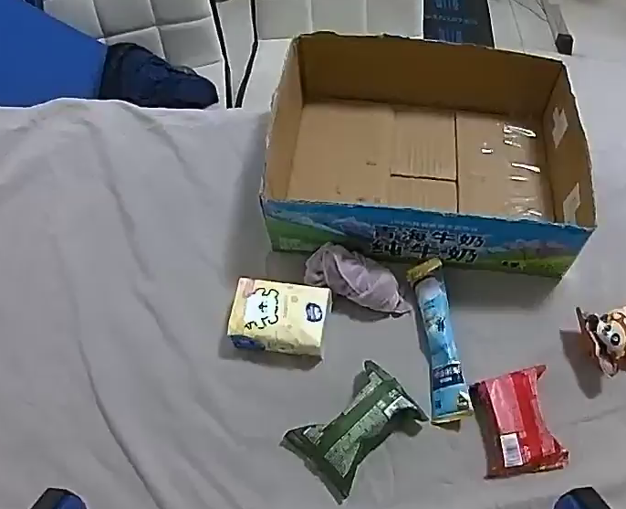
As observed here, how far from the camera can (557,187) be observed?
0.599 m

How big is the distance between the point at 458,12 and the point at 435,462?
61.83 inches

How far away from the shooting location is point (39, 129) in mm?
705

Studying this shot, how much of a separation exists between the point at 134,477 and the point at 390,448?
0.243 m

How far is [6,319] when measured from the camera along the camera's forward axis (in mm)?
564

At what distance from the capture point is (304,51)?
2.102ft

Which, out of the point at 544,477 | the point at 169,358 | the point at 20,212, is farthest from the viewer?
the point at 20,212

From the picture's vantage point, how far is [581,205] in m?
0.526

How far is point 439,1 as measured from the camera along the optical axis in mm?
1680

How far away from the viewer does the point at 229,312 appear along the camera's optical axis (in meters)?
0.560

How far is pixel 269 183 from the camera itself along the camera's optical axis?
1.768 ft

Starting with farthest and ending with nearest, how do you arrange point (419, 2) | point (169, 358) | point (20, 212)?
point (419, 2)
point (20, 212)
point (169, 358)

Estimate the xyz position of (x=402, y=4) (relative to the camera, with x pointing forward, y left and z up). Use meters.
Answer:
(1.157, -0.197, 0.567)

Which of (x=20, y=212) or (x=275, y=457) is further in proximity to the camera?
(x=20, y=212)

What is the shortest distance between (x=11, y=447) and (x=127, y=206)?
0.303 meters

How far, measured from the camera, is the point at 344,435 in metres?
0.475

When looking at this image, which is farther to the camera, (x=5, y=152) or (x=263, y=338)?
(x=5, y=152)

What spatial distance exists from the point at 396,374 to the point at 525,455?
0.479ft

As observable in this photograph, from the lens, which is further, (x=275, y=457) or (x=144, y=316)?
(x=144, y=316)

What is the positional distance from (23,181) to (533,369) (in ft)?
2.128

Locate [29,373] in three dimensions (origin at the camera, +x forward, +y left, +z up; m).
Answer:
(0.532, 0.304, -0.119)

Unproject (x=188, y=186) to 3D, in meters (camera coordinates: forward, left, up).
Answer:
(0.645, 0.146, 0.081)

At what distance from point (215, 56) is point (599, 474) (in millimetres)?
1109
